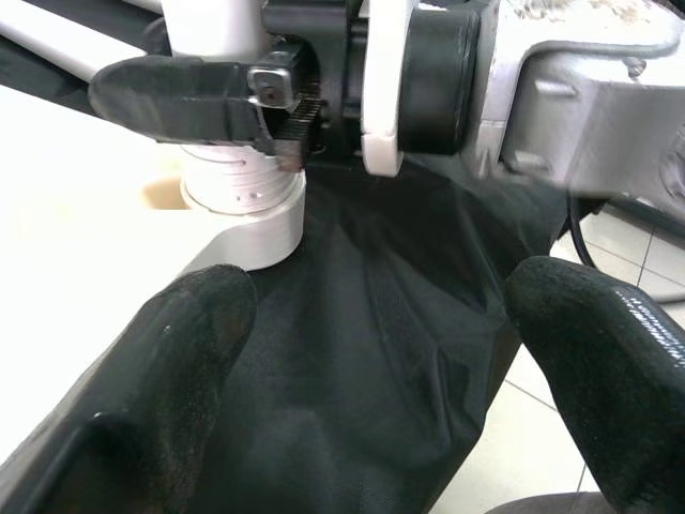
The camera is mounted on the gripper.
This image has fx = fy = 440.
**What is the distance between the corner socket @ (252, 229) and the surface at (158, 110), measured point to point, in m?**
I'd say 0.081 m.

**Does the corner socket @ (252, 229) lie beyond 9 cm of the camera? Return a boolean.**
true

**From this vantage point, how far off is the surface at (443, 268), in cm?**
Roughly 24.6 cm.

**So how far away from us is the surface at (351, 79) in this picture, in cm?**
Approximately 12.0 cm.

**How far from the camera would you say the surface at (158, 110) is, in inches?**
The surface at (158, 110) sits about 5.0 in away.

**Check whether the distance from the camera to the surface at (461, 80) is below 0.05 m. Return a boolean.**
false

